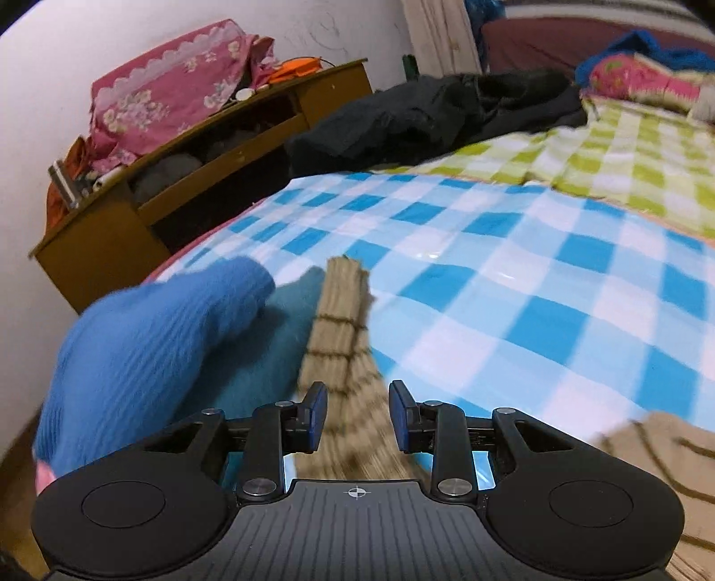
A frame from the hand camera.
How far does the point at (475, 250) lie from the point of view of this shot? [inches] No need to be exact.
12in from the camera.
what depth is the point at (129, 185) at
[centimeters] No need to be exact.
Roughly 78cm.
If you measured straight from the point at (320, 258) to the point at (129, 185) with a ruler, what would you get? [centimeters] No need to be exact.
Approximately 80cm.
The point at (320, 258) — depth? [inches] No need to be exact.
Estimated at 16in.
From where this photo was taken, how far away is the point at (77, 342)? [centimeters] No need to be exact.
Roughly 20cm from the viewpoint.
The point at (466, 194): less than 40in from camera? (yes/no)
Yes.
